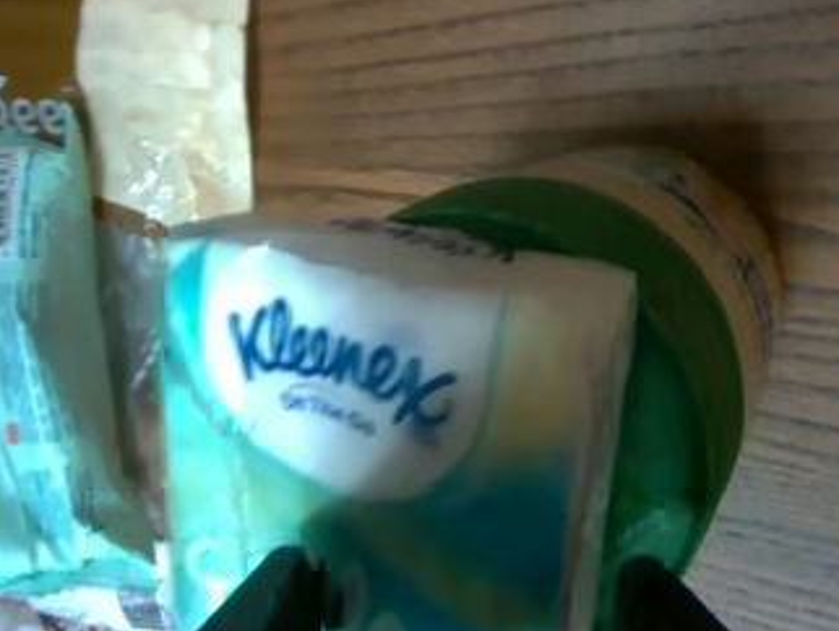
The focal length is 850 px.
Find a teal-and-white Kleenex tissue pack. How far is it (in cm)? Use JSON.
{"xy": [397, 358], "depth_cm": 8.4}
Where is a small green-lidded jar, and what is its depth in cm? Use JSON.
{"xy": [621, 207], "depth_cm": 12.0}
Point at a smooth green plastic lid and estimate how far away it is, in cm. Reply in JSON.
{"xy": [545, 215], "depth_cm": 11.4}
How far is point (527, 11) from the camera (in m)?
0.184
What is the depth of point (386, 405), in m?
0.085
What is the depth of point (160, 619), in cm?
24.4
